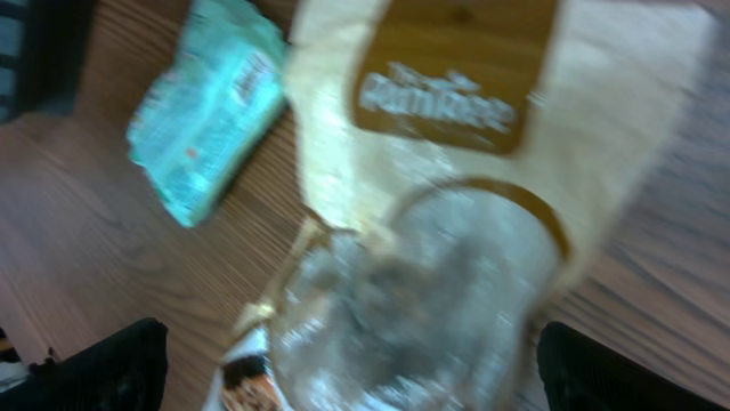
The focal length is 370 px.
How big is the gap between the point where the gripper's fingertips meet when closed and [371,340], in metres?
0.059

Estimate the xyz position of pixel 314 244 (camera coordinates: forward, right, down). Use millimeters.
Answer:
(178, -23, 20)

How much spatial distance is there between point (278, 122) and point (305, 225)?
0.198ft

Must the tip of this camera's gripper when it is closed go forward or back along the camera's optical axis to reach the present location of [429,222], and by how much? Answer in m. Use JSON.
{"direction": "forward", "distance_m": 0.041}

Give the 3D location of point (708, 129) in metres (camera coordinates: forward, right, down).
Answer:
(0.120, 0.113, -0.024)

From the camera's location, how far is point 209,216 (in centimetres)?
24.4

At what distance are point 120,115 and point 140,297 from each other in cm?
14.5

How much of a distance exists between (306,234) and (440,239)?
77 mm

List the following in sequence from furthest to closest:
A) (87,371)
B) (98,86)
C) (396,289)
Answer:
(98,86), (396,289), (87,371)

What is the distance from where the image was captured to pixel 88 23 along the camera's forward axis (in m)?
0.298

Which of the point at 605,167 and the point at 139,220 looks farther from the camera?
the point at 139,220

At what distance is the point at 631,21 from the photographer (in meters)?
0.125

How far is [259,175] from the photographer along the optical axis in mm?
219

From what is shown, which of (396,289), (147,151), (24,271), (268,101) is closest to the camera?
(396,289)

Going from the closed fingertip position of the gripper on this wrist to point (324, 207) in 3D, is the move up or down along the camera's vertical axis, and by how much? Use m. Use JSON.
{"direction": "up", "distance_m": 0.033}

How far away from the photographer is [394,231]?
5.80 inches

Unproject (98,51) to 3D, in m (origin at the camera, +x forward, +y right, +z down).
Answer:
(0.297, -0.213, -0.123)

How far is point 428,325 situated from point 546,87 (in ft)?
0.306

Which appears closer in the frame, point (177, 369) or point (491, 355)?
point (491, 355)

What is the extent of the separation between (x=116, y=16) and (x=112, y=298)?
23.0 centimetres

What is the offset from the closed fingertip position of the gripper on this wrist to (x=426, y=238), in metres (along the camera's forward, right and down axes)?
(0.044, 0.024, -0.022)

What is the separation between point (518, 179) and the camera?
12.1cm

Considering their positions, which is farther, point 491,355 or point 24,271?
point 24,271

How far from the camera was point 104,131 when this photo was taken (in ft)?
0.991

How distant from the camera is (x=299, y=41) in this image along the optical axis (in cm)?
17.3

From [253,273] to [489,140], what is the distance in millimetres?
164

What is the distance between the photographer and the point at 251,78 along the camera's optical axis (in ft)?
0.622
